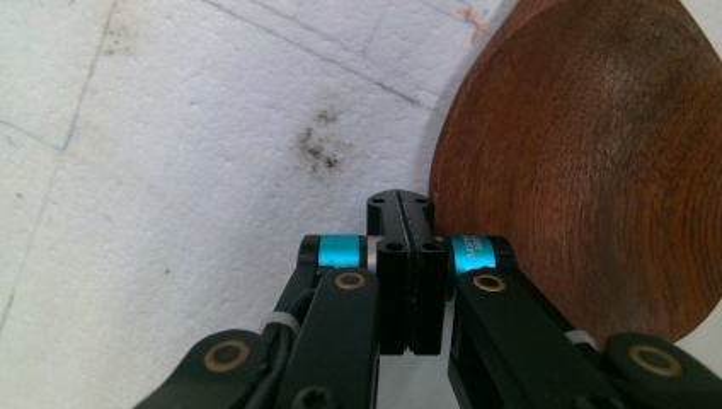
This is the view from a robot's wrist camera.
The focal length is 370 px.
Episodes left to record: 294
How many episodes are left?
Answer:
294 episodes
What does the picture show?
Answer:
A black robot gripper with closed fingers is beside a round brown wooden bowl on a marked white surface.
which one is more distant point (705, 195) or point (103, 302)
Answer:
point (103, 302)
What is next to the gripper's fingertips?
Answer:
A brown wooden bowl
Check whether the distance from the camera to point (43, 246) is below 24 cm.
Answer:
yes
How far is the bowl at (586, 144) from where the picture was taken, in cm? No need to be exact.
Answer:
8
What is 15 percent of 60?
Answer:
15 percent of 60 is 9.
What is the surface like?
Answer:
It is a white, slightly textured surface with drawn lines and dark smudges.
